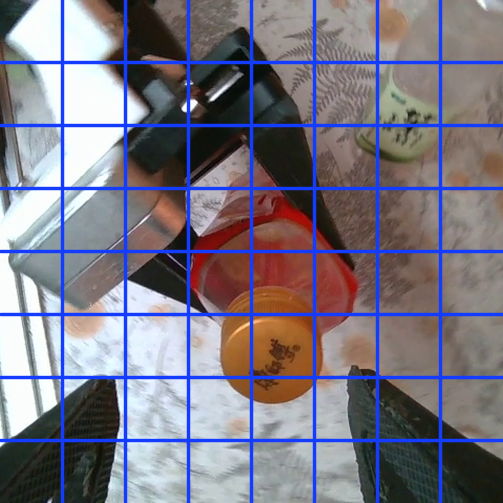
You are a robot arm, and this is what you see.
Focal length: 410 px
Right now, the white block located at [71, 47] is 8.3 cm from the gripper tips.
